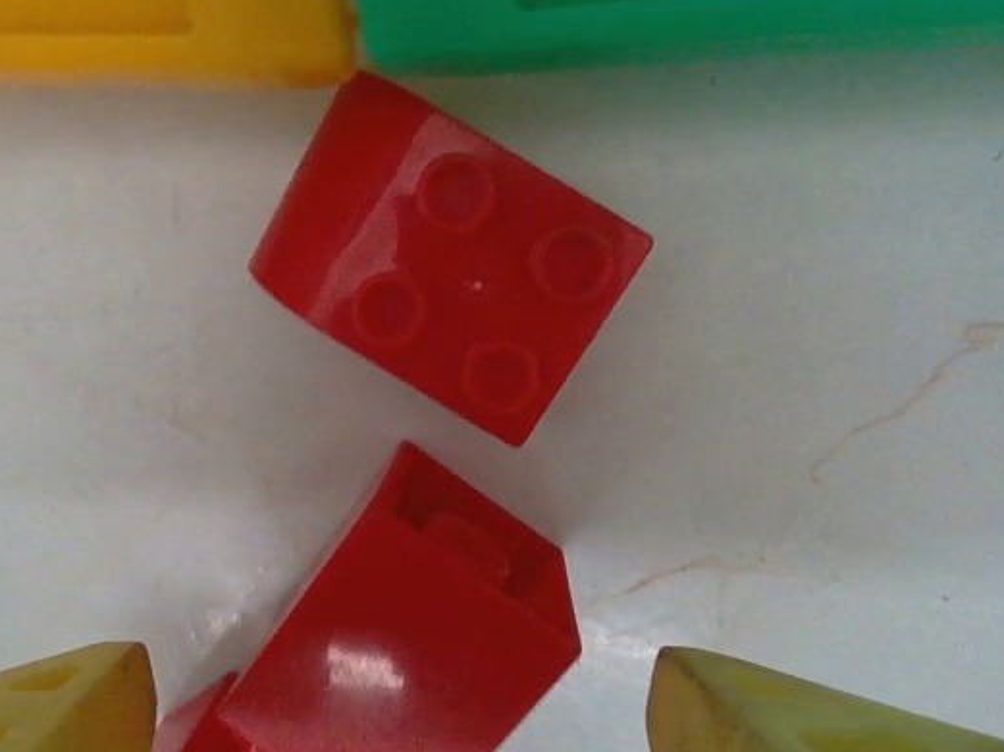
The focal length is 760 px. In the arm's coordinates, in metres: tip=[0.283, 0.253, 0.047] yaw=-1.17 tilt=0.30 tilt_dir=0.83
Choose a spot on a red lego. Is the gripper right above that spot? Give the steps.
Red lego: at (442, 257)
Where the gripper would land: (405, 679)
Error right in the image ≈ 0.003 m
Error up in the image ≈ 0.051 m
Image right, in the arm's axes = (cos(yaw), sin(yaw)) = (cos(-1.17), sin(-1.17)) = (0.390, -0.921)
Image up, in the arm's axes = (-sin(yaw), cos(yaw)) = (0.921, 0.390)
Move = error right * image right + error up * image up = 0.003 * (0.390, -0.921) + 0.051 * (0.921, 0.390) = (0.048, 0.017) m
New position = tip + move = (0.283, 0.253) + (0.048, 0.017) = (0.331, 0.270) m
Length of the move = sqrt(0.048^2 + 0.017^2) = 0.051 m
Lined up (within 0.02 m)? 0.051 >= 0.02, so no
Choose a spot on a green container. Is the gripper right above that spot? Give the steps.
Green container: at (442, 8)
Where the gripper would land: (405, 679)
Error right in the image ≈ 0.003 m
Error up in the image ≈ 0.075 m
Image right, in the arm's axes = (cos(yaw), sin(yaw)) = (cos(-1.17), sin(-1.17)) = (0.390, -0.921)
Image up, in the arm's axes = (-sin(yaw), cos(yaw)) = (0.921, 0.390)
Move = error right * image right + error up * image up = 0.003 * (0.390, -0.921) + 0.075 * (0.921, 0.390) = (0.070, 0.026) m
New position = tip + move = (0.283, 0.253) + (0.070, 0.026) = (0.353, 0.279) m
Length of the move = sqrt(0.070^2 + 0.026^2) = 0.075 m
Lined up (within 0.02 m)? 0.075 >= 0.02, so no
